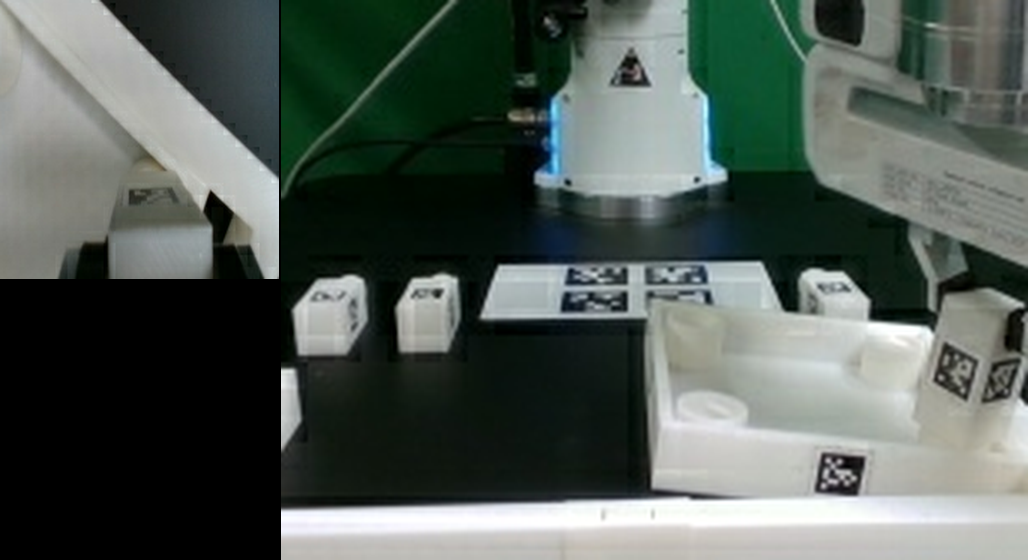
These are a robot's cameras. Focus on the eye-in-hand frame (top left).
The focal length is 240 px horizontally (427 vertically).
distance from camera to the point at x=141, y=213:
3.1 inches
distance the leg at x=159, y=237 to the point at x=168, y=66:
3.7 inches
depth reading for the leg at x=159, y=237:
2.8 inches
distance camera to the point at x=86, y=176:
6.5 inches
estimated depth of the point at x=104, y=203:
6.5 inches
the point at x=264, y=237 depth (from camera):
5.1 inches
depth separation the point at x=252, y=168 to the point at x=120, y=146:
1.2 inches
